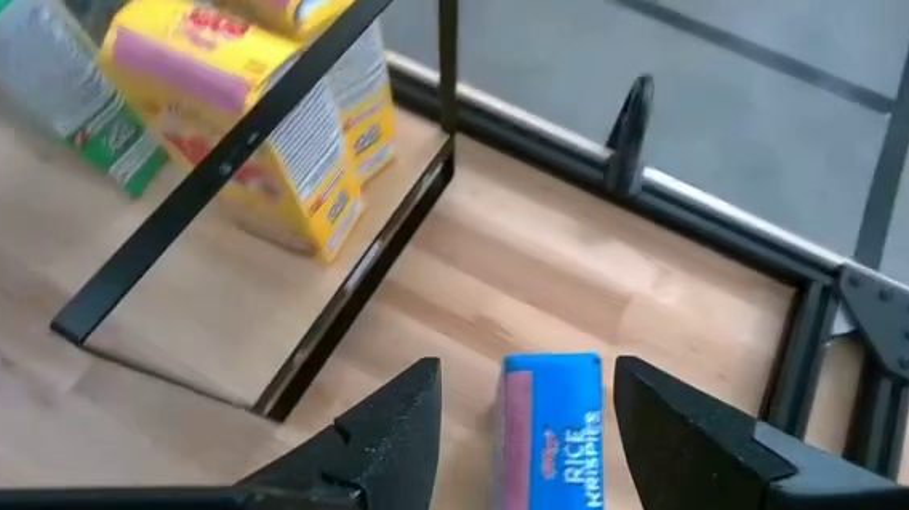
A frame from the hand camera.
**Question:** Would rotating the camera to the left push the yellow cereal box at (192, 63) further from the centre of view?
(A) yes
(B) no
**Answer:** (B) no

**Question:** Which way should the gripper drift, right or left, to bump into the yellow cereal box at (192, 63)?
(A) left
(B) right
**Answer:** (A) left

